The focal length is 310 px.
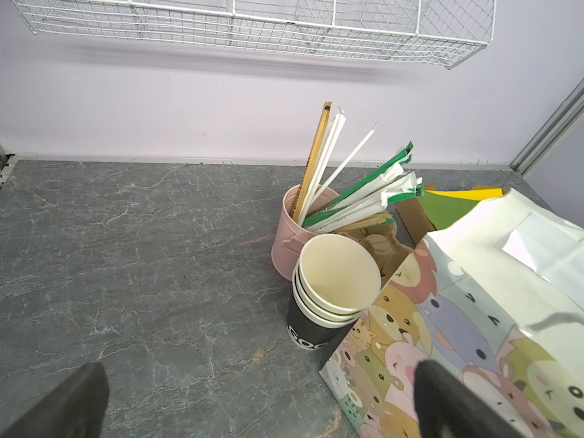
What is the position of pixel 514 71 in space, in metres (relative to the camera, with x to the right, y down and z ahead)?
(0.442, -0.280, 0.677)

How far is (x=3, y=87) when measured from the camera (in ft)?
1.514

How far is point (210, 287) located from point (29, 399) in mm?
236

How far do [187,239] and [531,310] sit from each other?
0.428 meters

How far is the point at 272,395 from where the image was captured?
0.388m

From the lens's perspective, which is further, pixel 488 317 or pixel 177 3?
pixel 177 3

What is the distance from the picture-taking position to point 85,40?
44.6 cm

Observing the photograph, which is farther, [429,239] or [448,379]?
[429,239]

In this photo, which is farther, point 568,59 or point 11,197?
point 568,59

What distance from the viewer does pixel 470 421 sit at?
0.256 ft

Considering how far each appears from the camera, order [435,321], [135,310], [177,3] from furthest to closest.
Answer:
[177,3] → [135,310] → [435,321]

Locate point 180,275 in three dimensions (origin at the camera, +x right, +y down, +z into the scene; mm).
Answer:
(-170, 79, 455)

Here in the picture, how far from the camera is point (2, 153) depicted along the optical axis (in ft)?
1.731

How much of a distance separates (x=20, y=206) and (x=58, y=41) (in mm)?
257

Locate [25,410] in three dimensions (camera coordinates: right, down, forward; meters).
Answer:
(-0.292, 0.196, 0.315)

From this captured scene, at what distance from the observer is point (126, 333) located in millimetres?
388

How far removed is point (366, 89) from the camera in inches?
24.70

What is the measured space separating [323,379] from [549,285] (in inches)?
10.54

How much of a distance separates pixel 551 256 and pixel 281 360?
298mm

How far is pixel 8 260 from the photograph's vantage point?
40.5 centimetres

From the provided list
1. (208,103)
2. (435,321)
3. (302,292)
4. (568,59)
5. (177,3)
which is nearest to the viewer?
(435,321)

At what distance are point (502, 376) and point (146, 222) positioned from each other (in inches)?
18.78

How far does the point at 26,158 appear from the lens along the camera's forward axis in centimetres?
53.3
